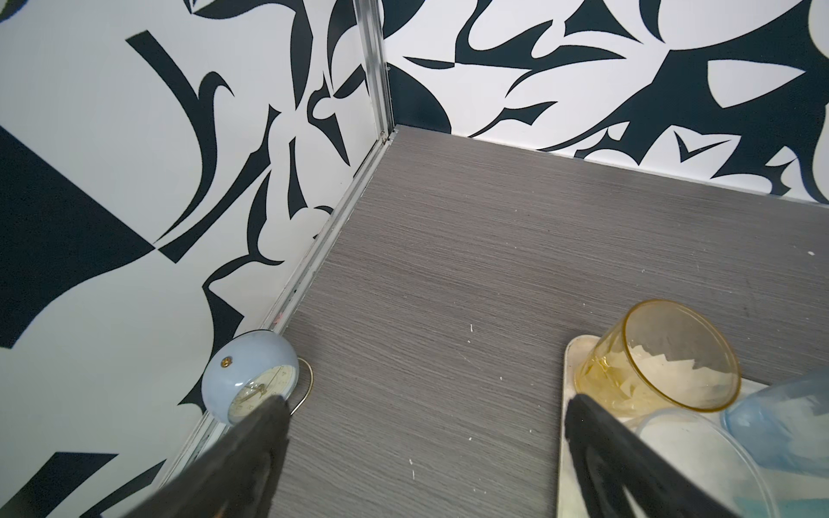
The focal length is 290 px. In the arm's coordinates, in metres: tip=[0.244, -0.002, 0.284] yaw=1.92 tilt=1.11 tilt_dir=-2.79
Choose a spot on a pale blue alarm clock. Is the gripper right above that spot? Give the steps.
Pale blue alarm clock: at (251, 371)
Going straight down, the gripper lands at: (423, 462)
Error right in the picture ~ -0.165 m
Error up in the picture ~ 0.065 m
Picture right, in the arm's axes = (cos(yaw), sin(yaw)) = (cos(1.92), sin(1.92)) = (-0.342, 0.940)
Picture up, in the arm's axes = (-sin(yaw), cos(yaw)) = (-0.940, -0.342)
Move = error right * picture right + error up * picture up = -0.165 * (-0.342, 0.940) + 0.065 * (-0.940, -0.342) = (-0.005, -0.177) m
Goal = tip + move = (0.244, -0.002) + (-0.005, -0.177) = (0.239, -0.179) m
Length of the move = sqrt((-0.005)**2 + (-0.177)**2) = 0.177 m
Lined up (within 0.02 m)? 0.177 >= 0.02, so no
